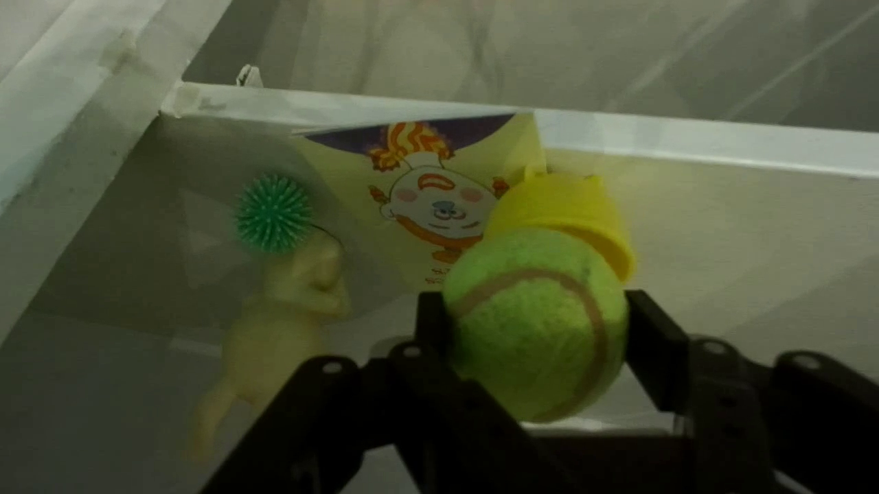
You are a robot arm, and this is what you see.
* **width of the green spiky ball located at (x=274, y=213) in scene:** 37 mm.
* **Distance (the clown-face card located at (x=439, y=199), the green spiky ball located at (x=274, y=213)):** 80 mm.
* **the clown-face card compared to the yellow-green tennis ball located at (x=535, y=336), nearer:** The yellow-green tennis ball.
